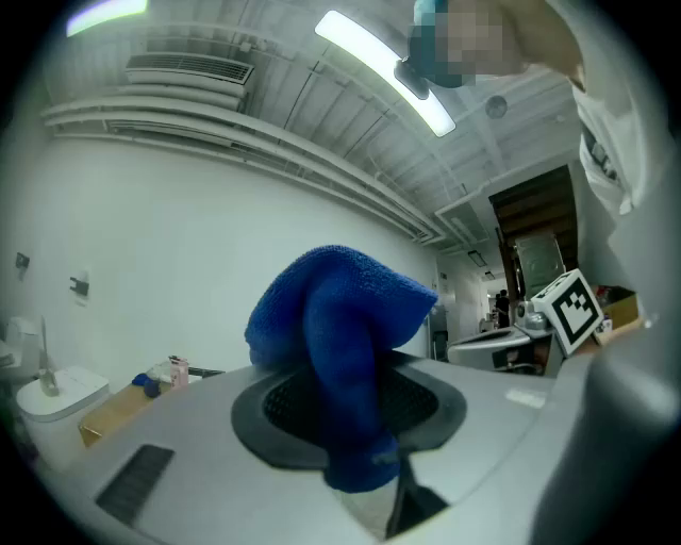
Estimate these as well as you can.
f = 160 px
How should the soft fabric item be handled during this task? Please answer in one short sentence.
Grip the fabric firmly and keep its loose folds from snagging on nearby objects.
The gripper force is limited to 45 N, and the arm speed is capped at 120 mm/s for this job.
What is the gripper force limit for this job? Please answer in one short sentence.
The gripper force limit is 45 N.
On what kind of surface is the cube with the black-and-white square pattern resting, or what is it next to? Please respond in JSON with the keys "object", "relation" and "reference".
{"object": "cube with black-and-white square pattern", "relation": "next to", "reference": "cardboard-coloured box"}
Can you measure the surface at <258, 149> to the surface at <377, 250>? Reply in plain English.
A straight line from the surface at <258, 149> to the surface at <377, 250> would be 6.0 feet long.
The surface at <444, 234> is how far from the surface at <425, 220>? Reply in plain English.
The surface at <425, 220> and the surface at <444, 234> sit about 1.9 feet from each other.
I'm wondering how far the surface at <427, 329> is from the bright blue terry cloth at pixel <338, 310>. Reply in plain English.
distance from the bright blue terry cloth at pixel <338, 310> to the surface at <427, 329> is roughly 9.2 feet
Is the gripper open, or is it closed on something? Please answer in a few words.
Closed on a cloth.
